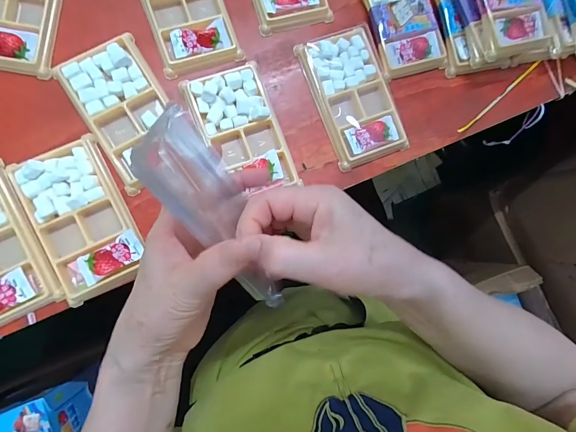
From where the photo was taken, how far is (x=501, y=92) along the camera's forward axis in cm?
37.7

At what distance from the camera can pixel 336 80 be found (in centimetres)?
33.8

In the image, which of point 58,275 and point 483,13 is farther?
point 483,13

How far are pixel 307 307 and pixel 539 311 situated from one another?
0.712m

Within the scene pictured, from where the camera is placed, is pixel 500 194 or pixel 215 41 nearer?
pixel 215 41

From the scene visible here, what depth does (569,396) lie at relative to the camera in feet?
0.831

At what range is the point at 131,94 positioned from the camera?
307 millimetres

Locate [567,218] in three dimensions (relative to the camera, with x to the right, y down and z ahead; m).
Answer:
(0.554, 0.004, 0.651)

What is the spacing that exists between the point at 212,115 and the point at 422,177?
91.7 centimetres

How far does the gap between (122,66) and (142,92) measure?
0.030 metres

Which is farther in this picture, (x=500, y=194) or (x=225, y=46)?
(x=500, y=194)

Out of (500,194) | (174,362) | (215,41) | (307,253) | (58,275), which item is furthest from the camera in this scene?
(500,194)

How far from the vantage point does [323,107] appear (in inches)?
13.27

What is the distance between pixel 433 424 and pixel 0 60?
45.3 cm

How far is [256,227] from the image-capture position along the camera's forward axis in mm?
218

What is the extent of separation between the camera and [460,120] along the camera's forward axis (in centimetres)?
36.4

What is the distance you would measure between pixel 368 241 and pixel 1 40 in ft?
1.195

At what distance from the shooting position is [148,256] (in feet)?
0.732

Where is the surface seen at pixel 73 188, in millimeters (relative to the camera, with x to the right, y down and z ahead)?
(-192, -25, 294)

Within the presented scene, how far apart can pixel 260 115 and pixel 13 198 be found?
9.10 inches

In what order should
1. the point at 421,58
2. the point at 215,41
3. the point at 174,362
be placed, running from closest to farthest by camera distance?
the point at 174,362, the point at 215,41, the point at 421,58

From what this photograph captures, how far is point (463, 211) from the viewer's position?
0.918 metres

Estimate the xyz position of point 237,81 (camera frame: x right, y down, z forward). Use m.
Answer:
(-0.049, -0.132, 0.321)
